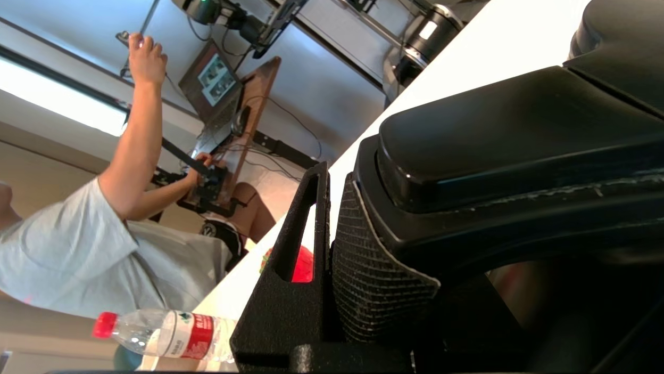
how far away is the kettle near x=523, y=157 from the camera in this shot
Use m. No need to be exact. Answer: 0.06 meters
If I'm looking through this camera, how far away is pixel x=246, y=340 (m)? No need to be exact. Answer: 0.07 meters
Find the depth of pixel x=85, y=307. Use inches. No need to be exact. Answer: 34 inches
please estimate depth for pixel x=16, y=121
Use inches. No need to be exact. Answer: 103 inches
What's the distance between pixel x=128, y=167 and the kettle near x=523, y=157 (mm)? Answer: 891 millimeters
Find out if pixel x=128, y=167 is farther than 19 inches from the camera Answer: yes
